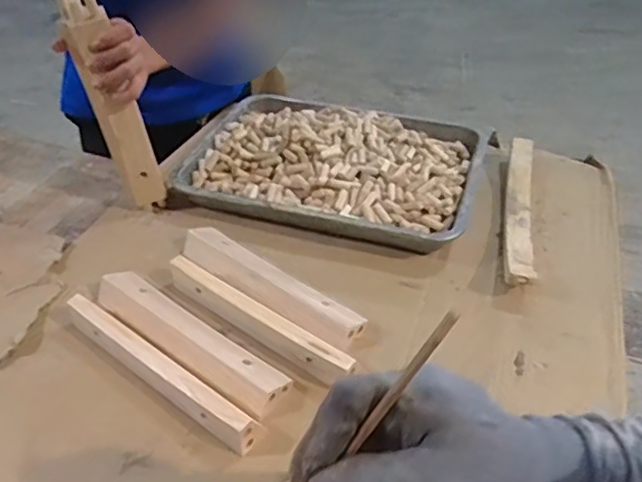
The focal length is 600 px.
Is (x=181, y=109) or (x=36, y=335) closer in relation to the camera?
(x=36, y=335)

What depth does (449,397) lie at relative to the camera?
271mm

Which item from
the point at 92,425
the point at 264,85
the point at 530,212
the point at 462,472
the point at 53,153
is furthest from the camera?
the point at 264,85

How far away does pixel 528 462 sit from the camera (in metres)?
0.267

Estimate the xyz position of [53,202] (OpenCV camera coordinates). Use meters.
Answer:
(-0.367, -0.053, 0.828)

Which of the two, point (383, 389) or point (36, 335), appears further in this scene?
point (36, 335)

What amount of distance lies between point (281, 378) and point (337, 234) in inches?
9.47

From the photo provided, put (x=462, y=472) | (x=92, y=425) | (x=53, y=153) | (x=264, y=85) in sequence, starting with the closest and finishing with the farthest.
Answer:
(x=462, y=472)
(x=92, y=425)
(x=53, y=153)
(x=264, y=85)

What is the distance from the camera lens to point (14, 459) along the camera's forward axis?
531 millimetres

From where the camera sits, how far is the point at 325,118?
0.893 meters

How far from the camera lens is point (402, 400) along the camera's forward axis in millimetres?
270

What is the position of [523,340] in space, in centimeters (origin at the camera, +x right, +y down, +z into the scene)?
(21.3, 10.5, 63.8)

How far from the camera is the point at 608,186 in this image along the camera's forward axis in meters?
0.850

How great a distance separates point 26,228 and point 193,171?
0.741 ft

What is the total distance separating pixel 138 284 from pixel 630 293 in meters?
1.600

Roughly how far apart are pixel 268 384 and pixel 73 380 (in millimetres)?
199

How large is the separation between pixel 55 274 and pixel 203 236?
177 mm

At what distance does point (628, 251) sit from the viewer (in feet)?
6.533

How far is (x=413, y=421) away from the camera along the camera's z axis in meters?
0.270

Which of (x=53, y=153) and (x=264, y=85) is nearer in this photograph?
(x=53, y=153)

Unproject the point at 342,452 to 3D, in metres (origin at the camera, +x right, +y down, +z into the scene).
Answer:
(0.010, 0.098, 0.279)

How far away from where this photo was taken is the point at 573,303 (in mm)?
678

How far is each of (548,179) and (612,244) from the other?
0.146 m
